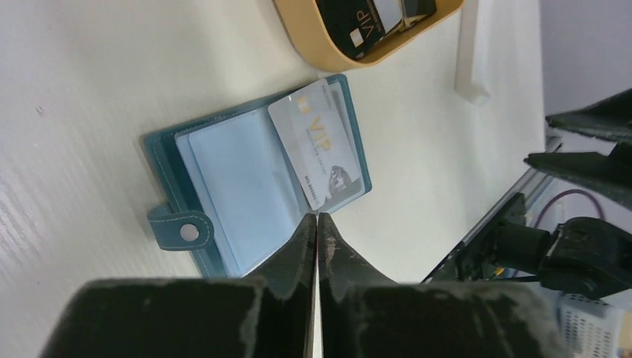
1. what is distance of the pale silver credit card at (317, 142) to the camera
Answer in inches.
Somewhere near 9.5 inches.
2. Okay, and how long is the pale silver credit card at (317, 142) in inches?
Around 3.7 inches long.
